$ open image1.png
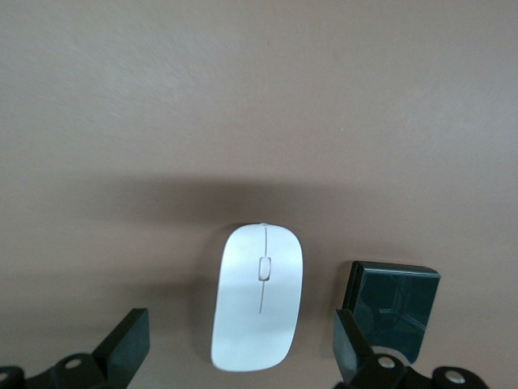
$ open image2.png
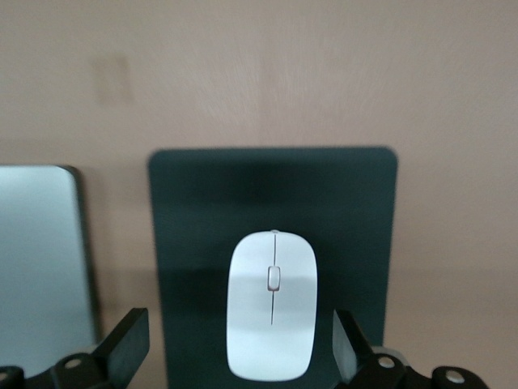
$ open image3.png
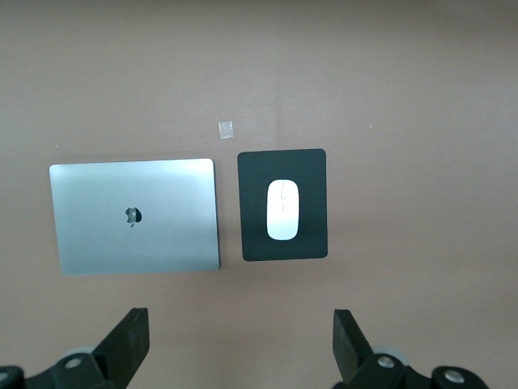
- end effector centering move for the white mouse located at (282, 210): 5.0 cm right, 0.2 cm up
